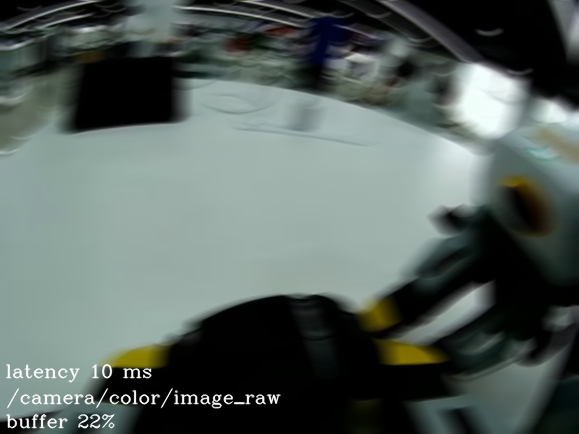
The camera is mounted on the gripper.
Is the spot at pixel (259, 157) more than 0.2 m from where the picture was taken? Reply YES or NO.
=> YES
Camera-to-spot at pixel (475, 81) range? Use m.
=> 4.31
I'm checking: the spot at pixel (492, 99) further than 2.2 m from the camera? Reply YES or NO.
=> YES
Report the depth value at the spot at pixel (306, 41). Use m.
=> 2.83
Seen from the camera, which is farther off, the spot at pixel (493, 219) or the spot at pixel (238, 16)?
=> spot at pixel (238, 16)
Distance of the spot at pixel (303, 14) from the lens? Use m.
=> 5.12
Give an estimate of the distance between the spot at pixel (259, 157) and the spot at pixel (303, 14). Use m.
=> 6.92
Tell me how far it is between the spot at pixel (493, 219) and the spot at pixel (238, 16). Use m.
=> 7.33
